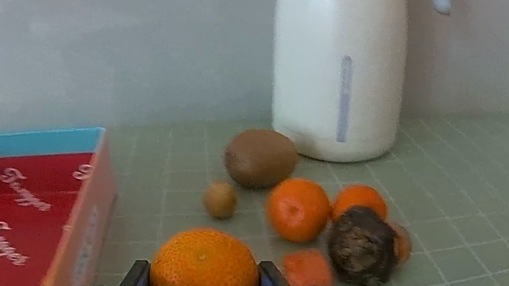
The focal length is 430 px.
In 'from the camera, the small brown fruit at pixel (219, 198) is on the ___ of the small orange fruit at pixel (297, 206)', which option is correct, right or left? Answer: left
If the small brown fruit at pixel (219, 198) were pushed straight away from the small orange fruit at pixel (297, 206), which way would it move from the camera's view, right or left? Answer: left
